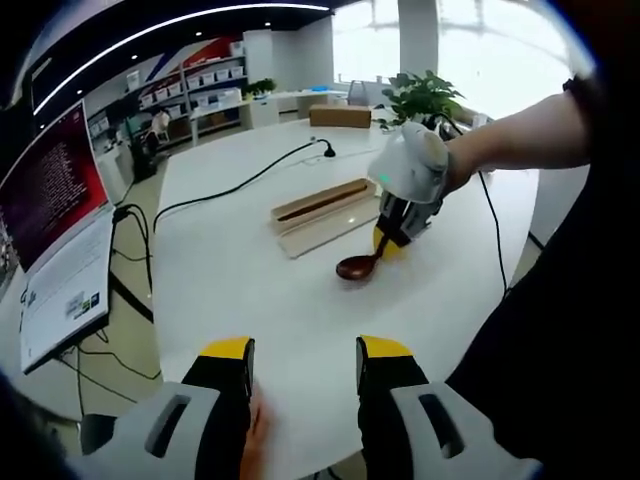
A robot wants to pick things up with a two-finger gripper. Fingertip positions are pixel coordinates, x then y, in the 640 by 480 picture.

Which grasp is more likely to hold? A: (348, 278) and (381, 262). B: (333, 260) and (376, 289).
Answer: B

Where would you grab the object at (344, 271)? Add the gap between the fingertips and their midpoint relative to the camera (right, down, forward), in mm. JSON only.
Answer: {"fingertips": [[331, 277], [388, 265]], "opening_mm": 90, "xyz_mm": [72, 42, 302]}

